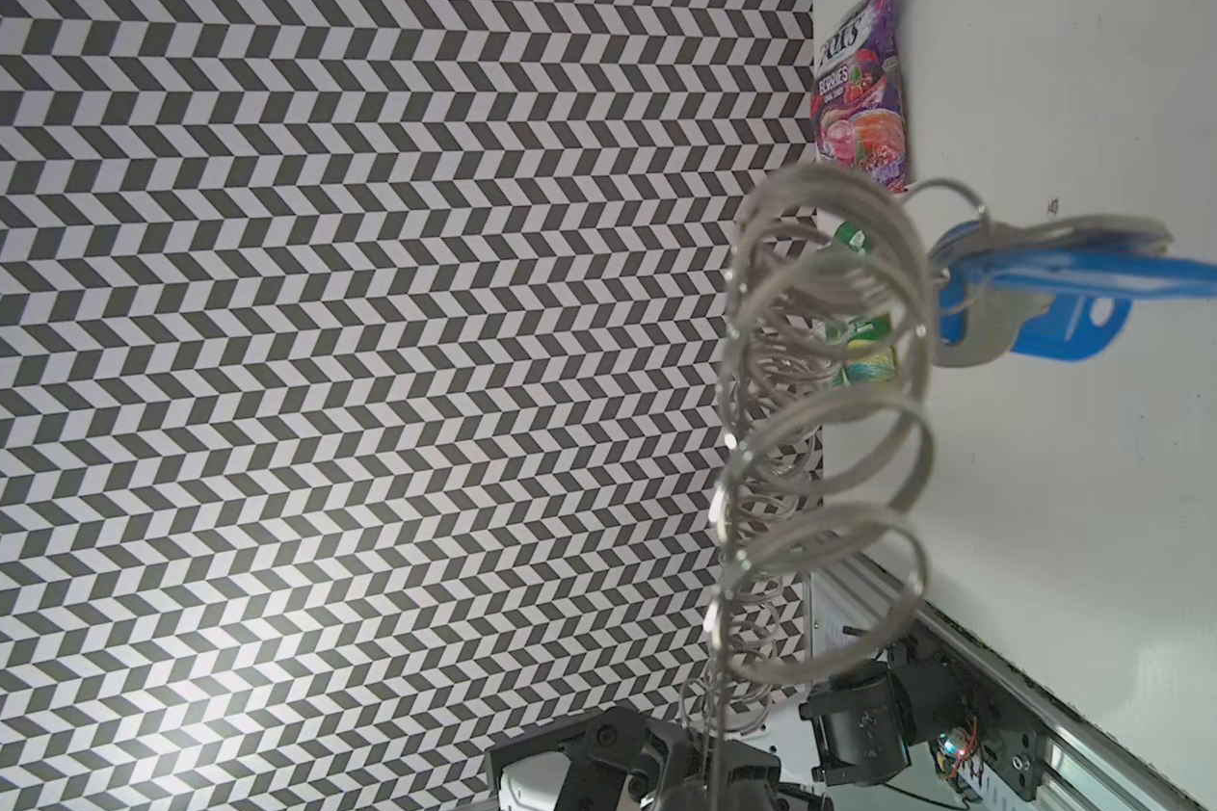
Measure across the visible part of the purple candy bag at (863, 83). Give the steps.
Physical span ≈ 7.3 cm
Opposite edges: (814, 87), (899, 81)
Apparent span = √((899 - 814)² + (87 - 81)²) = 85 px
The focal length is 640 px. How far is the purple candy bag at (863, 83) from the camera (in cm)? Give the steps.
Depth = focal length × physical span / apparent span = 640 × 7.3 / 85 = 55.0 cm
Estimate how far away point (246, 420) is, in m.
0.596
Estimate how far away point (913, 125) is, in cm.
50.7
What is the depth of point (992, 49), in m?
0.425
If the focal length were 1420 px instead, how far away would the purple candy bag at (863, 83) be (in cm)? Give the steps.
Depth = focal length × physical span / apparent span = 1420 × 7.3 / 85 = 122.0 cm
